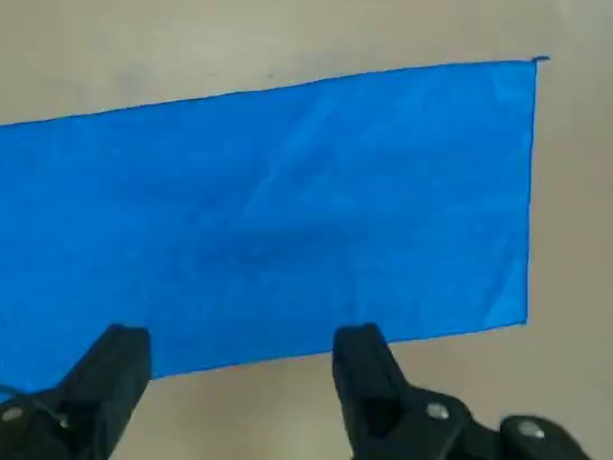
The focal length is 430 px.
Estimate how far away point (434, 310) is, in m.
0.560
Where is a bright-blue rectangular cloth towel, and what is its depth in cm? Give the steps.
Position in the image: (237, 220)
Edge pixels: (222, 96), (259, 360)
Size in the image = sqrt((259 - 222)^2 + (360 - 96)^2) = 267 px
Actual size: about 33.9 cm
Depth = focal length * actual size / size in the image = 430 * 33.9 / 267 = 54.6 cm
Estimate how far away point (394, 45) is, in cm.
49.0
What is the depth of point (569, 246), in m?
0.551
